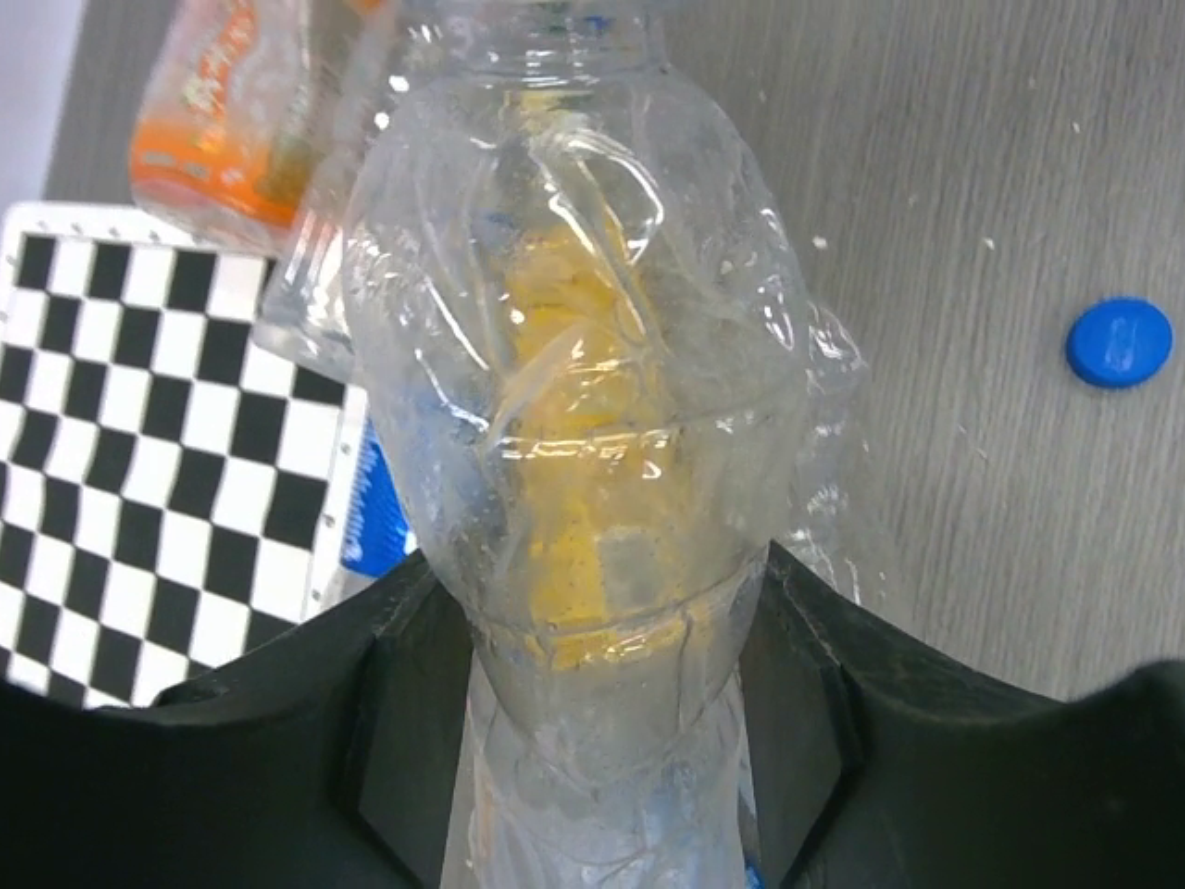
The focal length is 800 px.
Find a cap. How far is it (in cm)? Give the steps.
Position in the image: (1121, 334)
Edges: (1120, 297), (1120, 388)
Apparent span = 388 - 297 = 91 px
Physical span: about 3.0 cm
Depth = focal length * physical span / apparent span = 800 * 3.0 / 91 = 26.4 cm
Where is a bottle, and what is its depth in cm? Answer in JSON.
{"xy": [574, 291], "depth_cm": 8.7}
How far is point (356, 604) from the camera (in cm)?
10.2
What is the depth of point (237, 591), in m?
0.419
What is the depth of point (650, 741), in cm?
10.8
